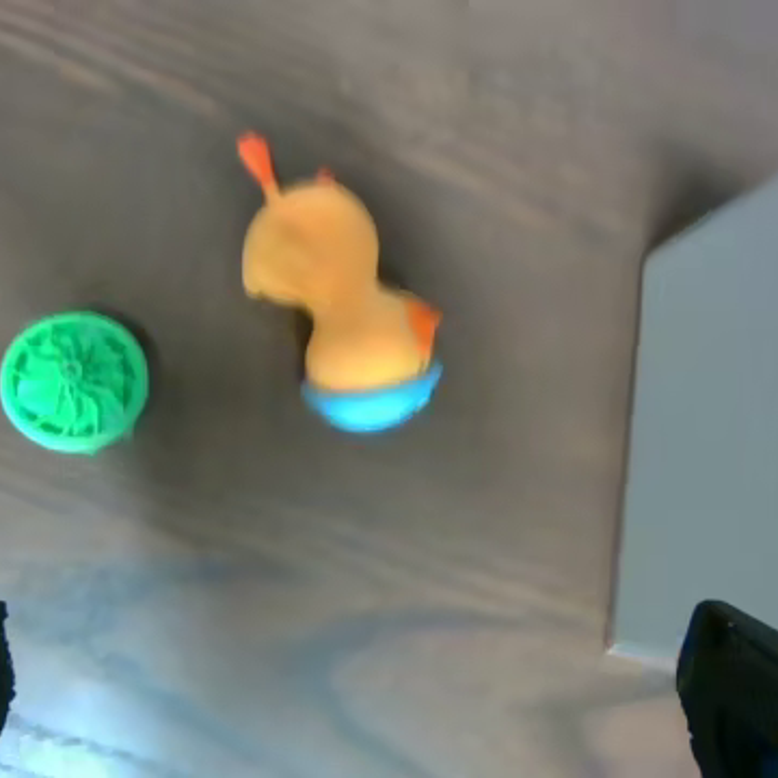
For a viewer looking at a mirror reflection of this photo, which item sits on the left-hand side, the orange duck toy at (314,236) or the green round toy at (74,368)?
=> The orange duck toy
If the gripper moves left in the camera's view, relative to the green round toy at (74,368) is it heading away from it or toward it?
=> Toward it
